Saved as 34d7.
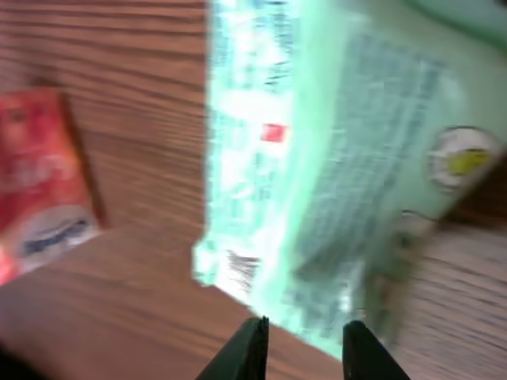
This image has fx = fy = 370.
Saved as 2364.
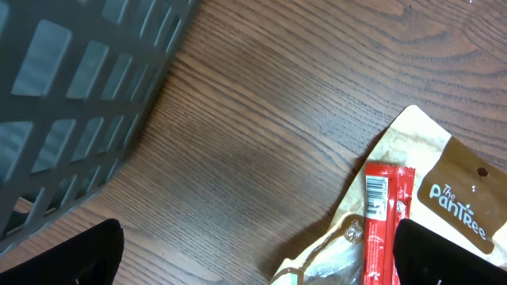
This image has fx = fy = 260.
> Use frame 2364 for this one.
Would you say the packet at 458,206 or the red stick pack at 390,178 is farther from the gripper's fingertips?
the packet
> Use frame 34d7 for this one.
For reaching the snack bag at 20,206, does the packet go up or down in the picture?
down
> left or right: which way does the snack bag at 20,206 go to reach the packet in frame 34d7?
right
